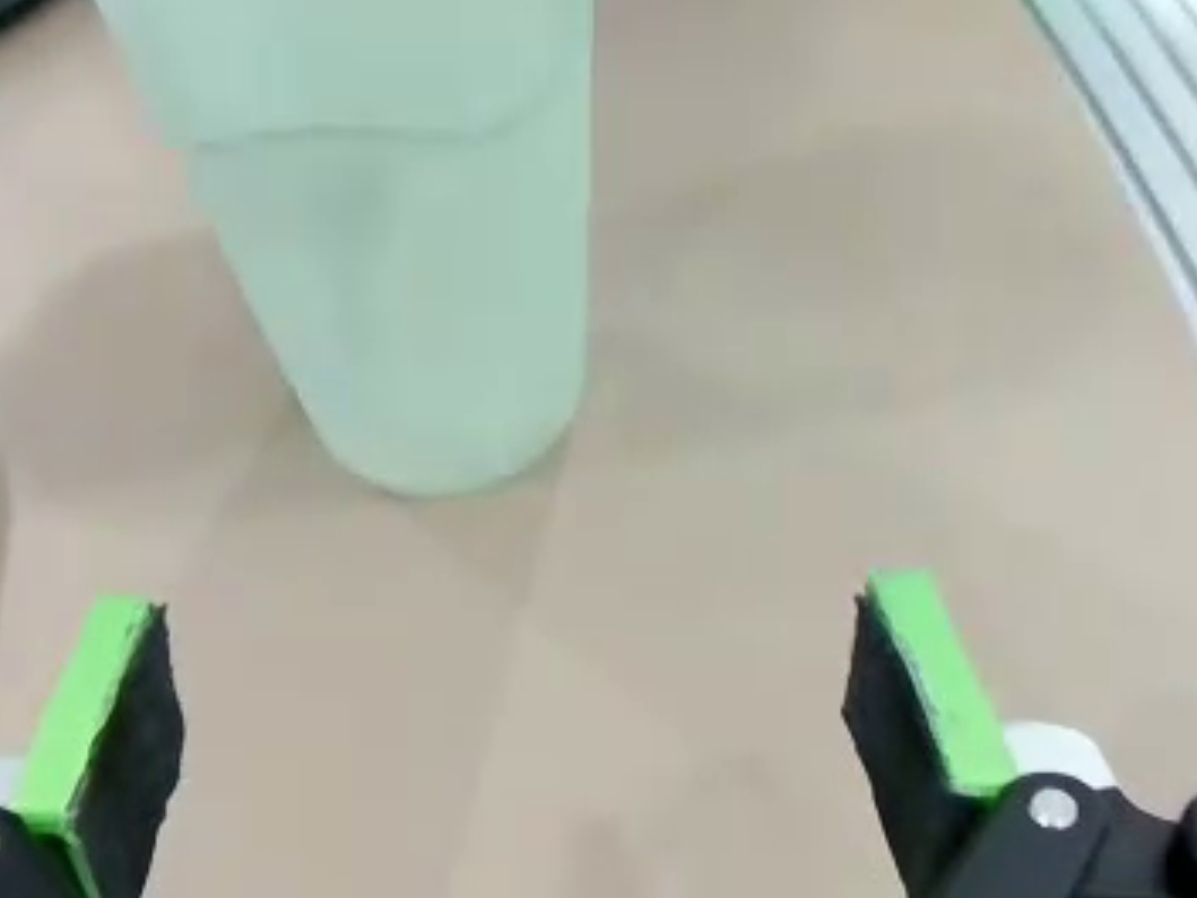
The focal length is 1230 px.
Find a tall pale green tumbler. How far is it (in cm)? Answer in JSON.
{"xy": [374, 52], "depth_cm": 16.3}
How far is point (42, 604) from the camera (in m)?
0.26
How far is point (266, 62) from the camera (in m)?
0.16
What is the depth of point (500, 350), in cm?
22.8
